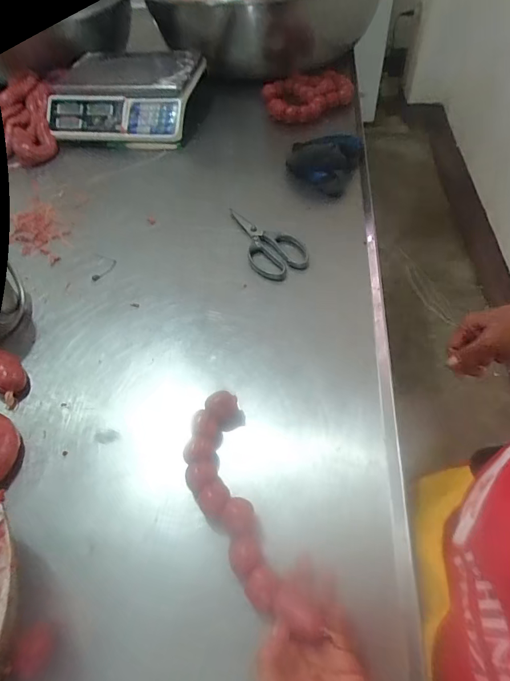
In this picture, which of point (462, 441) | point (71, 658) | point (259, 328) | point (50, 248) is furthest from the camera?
point (462, 441)

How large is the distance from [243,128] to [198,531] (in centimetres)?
97.2

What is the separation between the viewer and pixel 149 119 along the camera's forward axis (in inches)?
35.85

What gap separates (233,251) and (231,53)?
695 millimetres

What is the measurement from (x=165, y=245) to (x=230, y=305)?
0.535ft

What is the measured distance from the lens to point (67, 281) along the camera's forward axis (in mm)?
689

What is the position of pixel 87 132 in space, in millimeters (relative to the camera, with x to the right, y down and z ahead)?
(-374, -464, 913)

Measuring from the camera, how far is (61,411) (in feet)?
1.799

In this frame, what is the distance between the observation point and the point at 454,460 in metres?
1.294

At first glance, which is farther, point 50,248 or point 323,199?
point 323,199

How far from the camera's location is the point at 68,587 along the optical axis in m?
0.424

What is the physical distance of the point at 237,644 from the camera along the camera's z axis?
0.393 m

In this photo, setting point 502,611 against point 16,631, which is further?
point 16,631

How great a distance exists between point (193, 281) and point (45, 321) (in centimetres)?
24.2

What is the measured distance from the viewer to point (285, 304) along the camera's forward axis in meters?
0.639

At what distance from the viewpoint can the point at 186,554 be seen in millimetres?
443

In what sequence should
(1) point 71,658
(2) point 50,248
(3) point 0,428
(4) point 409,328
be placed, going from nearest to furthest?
(1) point 71,658, (3) point 0,428, (2) point 50,248, (4) point 409,328

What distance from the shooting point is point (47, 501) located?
463 millimetres

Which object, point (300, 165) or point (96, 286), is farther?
point (300, 165)

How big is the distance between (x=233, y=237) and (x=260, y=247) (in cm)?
5.9

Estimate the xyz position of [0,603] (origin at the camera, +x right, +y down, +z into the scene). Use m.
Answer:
(-0.199, 0.206, 0.321)

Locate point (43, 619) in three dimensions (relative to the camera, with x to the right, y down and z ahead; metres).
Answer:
(-0.211, 0.277, 0.408)

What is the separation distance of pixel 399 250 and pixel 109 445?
1.654 meters
